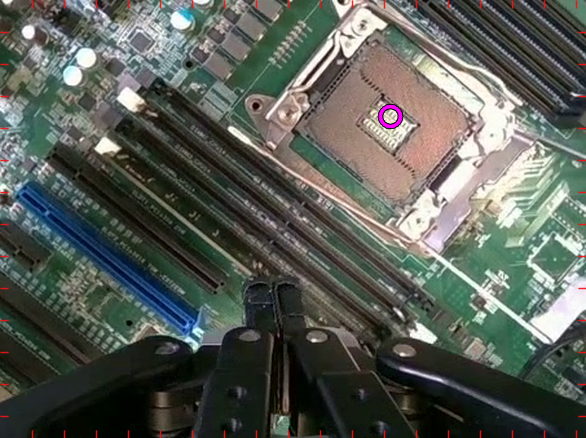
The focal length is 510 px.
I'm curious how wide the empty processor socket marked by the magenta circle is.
Looks like 2.3 inches.
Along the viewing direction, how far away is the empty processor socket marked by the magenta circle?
Close to 8.3 inches.
